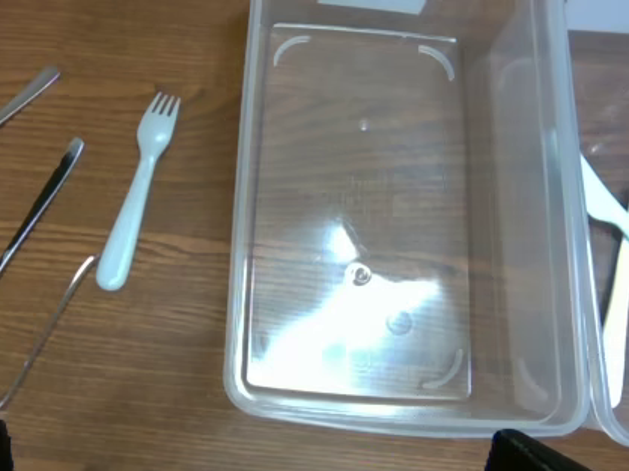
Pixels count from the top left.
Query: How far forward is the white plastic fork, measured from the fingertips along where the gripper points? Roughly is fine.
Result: approx. 259 mm
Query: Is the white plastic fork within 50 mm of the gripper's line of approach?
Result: no
